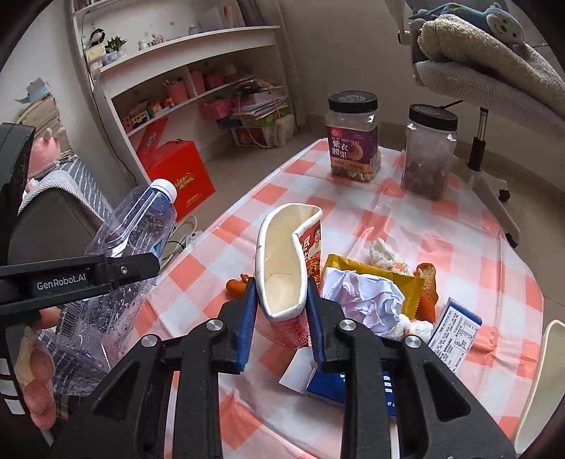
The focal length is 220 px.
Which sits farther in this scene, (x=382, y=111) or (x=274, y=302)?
(x=382, y=111)

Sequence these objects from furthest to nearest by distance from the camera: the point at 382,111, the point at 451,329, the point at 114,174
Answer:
the point at 382,111
the point at 114,174
the point at 451,329

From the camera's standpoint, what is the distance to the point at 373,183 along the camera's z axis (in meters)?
0.401

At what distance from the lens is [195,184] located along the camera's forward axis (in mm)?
943

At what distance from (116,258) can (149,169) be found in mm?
814

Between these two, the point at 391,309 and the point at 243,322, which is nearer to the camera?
the point at 243,322

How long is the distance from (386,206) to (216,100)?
125.3 cm

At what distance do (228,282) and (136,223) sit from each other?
18.3cm

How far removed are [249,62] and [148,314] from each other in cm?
150.7

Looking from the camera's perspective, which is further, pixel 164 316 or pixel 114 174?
pixel 114 174

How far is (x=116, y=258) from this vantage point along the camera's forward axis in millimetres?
104

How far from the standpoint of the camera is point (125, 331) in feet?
0.348

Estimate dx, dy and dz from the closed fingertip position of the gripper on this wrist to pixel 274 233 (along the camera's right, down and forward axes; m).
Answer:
(-0.006, -0.035, 0.003)

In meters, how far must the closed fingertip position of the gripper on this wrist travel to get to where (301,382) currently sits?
0.132

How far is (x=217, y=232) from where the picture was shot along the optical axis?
0.399 meters

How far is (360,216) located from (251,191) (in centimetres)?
24.2

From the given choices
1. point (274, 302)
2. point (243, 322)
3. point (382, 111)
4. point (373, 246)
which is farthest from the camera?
point (382, 111)

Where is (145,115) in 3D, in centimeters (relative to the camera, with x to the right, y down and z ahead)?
(-67.2, -56.5, 79.8)

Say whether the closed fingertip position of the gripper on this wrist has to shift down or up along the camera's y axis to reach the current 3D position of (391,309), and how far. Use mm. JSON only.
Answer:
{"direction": "down", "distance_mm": 32}

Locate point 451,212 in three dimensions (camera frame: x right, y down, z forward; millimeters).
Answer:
(306, -34, 307)

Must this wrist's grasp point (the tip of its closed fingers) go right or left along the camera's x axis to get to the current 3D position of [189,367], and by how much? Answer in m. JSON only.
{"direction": "left", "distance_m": 0.030}

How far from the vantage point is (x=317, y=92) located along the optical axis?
45.53 inches

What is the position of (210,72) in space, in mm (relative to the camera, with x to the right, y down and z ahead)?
(-441, -966, 1021)

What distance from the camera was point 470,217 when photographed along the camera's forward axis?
28.6 centimetres

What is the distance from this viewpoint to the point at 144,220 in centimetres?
14.7

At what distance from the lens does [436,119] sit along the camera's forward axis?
9.75 inches

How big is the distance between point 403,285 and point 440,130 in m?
0.255
